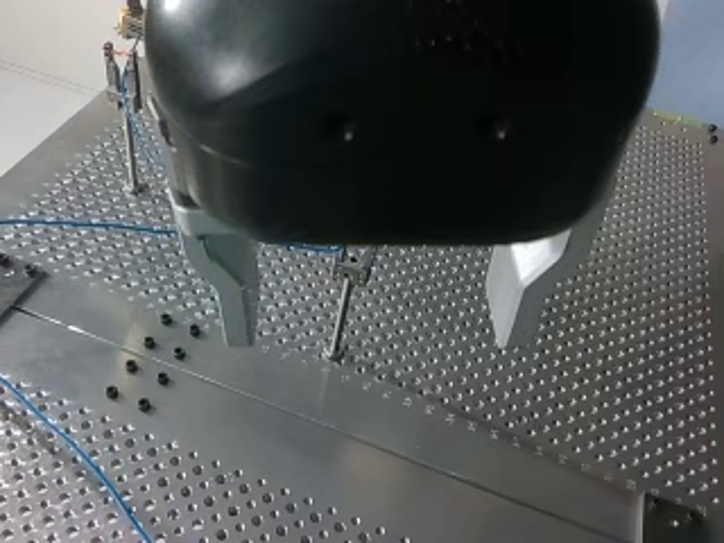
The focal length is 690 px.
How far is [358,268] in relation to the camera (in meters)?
0.555

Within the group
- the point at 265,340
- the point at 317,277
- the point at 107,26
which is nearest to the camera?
the point at 265,340

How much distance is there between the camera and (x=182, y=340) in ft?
2.055

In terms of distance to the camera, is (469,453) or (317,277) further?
(317,277)

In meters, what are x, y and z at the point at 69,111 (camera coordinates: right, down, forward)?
(-0.837, -0.456, 1.943)

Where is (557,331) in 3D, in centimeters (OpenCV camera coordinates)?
(20.0, 6.2, 71.5)

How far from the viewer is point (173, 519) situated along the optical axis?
0.509 m

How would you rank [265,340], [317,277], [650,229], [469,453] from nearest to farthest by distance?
[469,453] → [265,340] → [317,277] → [650,229]

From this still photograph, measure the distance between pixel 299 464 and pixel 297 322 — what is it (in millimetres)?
152

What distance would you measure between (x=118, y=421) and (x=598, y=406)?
17.08 inches

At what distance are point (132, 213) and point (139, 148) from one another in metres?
0.117

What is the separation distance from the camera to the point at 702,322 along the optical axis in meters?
0.760

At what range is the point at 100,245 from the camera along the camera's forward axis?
2.275 ft

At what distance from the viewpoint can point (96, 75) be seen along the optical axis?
1.947 metres

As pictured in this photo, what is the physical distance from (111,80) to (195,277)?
207 millimetres

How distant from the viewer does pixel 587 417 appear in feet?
2.116

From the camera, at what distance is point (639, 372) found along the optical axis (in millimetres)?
695

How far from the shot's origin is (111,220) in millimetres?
720

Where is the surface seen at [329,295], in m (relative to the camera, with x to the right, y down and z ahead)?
(-0.033, 0.024, 0.697)

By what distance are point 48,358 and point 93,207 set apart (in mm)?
204

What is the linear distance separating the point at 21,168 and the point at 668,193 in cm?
79.2

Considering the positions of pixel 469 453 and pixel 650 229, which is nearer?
pixel 469 453

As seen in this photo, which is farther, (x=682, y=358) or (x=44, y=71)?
(x=44, y=71)
